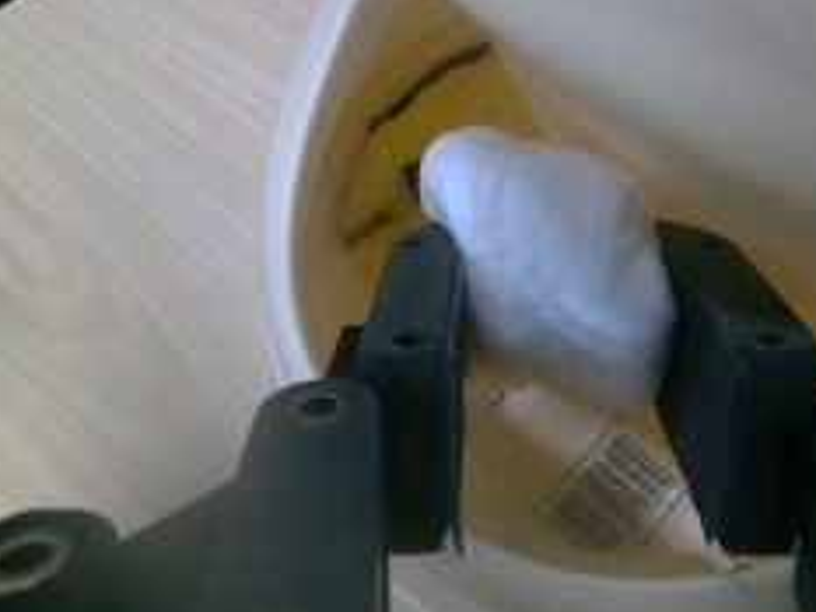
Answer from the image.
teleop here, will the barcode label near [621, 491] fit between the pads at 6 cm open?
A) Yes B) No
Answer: A
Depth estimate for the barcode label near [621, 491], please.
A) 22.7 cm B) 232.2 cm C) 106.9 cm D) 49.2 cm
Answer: A
